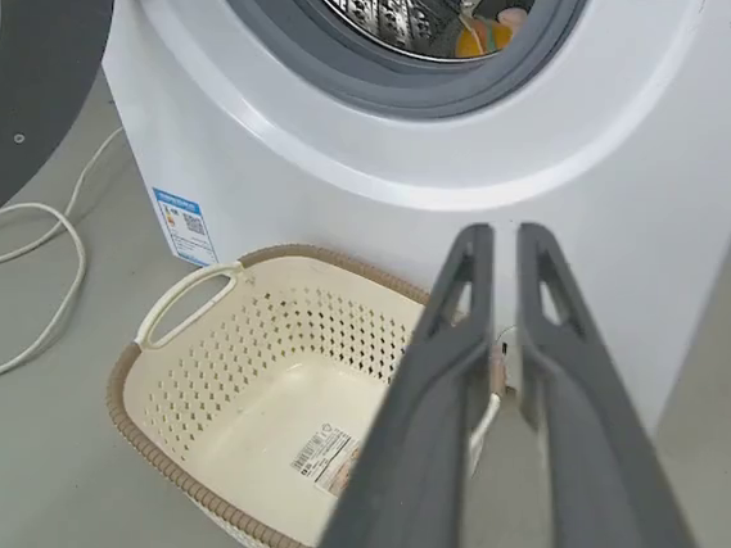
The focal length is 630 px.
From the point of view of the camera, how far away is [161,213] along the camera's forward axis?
80.1 centimetres

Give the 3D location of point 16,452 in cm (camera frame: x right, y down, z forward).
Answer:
(-34.5, 17.6, 71.9)

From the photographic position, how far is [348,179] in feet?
1.959

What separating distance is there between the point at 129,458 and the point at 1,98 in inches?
14.42

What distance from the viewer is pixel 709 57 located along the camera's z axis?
1.100ft

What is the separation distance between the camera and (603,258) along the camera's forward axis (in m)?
0.480

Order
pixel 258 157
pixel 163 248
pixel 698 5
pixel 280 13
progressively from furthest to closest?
pixel 163 248, pixel 258 157, pixel 280 13, pixel 698 5

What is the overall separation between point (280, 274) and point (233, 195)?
0.103m

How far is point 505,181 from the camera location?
504 mm

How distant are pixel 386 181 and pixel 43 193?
67.6 centimetres

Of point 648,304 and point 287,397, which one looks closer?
point 648,304

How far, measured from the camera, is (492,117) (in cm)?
47.5

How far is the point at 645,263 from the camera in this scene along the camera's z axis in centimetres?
46.1

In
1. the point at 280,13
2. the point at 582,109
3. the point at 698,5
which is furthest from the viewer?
the point at 280,13

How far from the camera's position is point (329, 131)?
58.5 cm

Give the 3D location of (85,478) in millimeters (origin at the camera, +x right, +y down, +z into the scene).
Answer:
(-267, 195, 689)

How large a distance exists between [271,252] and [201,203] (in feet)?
0.435

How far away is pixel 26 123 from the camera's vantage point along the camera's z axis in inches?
21.39

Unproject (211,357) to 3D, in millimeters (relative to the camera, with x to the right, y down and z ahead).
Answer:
(-147, 79, 668)

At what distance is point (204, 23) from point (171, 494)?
442 mm

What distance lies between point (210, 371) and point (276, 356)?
8.3 centimetres

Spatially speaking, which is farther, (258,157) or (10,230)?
(10,230)

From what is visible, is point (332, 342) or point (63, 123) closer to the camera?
point (63, 123)
